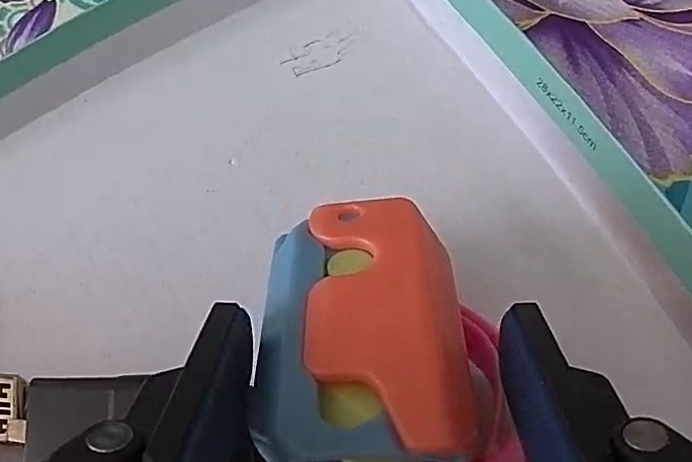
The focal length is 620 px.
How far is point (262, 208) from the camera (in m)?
0.19
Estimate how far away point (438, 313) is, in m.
0.12
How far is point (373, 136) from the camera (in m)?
0.20
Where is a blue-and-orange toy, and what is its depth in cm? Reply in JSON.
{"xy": [364, 402], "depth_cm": 10.4}
